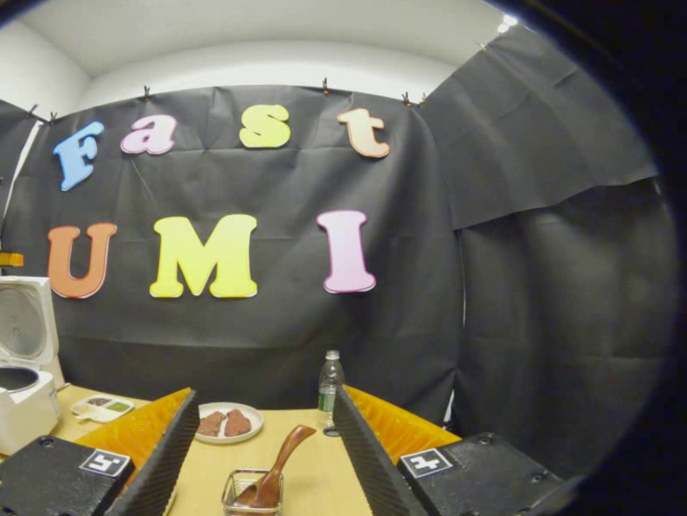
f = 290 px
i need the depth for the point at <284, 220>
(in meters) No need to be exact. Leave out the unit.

0.96

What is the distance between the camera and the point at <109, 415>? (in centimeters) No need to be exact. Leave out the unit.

40

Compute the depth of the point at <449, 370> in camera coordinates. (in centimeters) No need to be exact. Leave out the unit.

100

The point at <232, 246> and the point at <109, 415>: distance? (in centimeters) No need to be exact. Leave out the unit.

72

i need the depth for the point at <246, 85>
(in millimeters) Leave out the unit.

1006

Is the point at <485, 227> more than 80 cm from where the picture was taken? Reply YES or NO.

YES.

